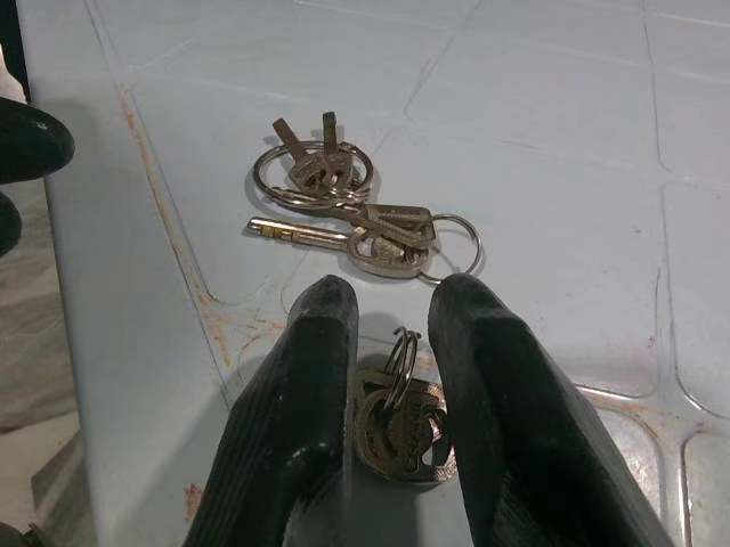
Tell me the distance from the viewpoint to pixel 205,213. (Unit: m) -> Approximately 0.145 m.
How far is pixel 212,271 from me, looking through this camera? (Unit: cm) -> Looks like 13.0 cm.
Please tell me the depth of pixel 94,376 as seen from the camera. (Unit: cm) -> Looks like 10.9 cm.
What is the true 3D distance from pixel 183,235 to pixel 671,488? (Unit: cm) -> The distance is about 14.0 cm.
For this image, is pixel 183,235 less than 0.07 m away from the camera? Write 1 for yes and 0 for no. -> 0
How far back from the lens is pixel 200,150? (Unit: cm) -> Looks like 16.5 cm.
